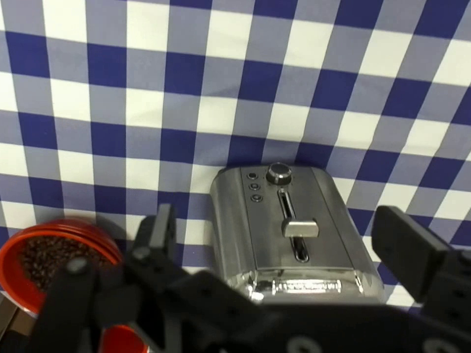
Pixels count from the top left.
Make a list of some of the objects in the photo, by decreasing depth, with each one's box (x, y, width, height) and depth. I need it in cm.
coffee beans: [20, 236, 89, 56]; 48.0 cm
silver toaster: [210, 163, 175, 140]; 32.6 cm

